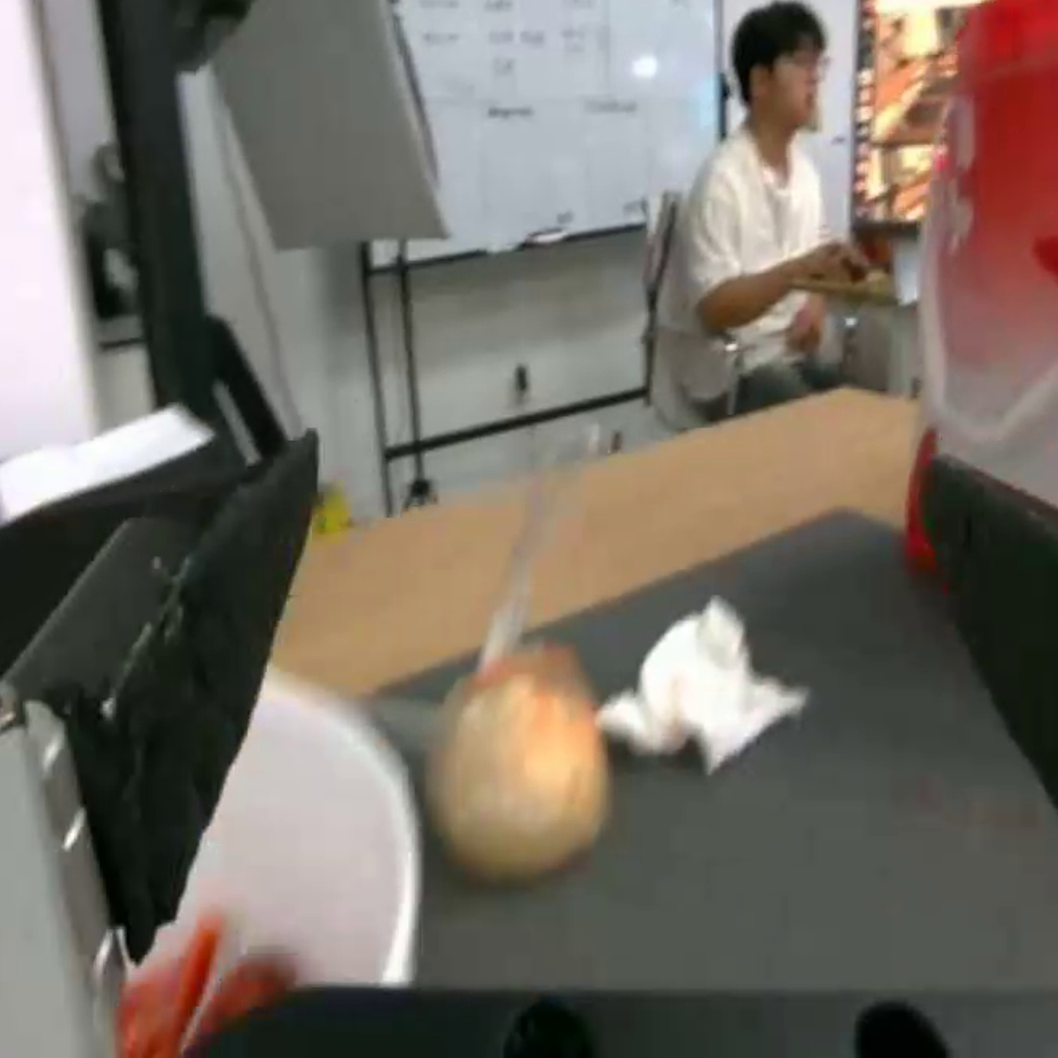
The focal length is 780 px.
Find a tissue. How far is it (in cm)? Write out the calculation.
Position in the image: (698, 693)
Edges: (640, 752), (748, 658)
Size in pixels = sqrt((748 - 640)^2 + (752 - 658)^2) = 143 px
Physical size ≈ 7.7 cm
Depth = focal length * physical size / size in pixels = 780 * 7.7 / 143 = 42.0 cm
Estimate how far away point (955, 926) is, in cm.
29.9
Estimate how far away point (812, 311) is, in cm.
213.0
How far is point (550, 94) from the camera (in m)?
3.005
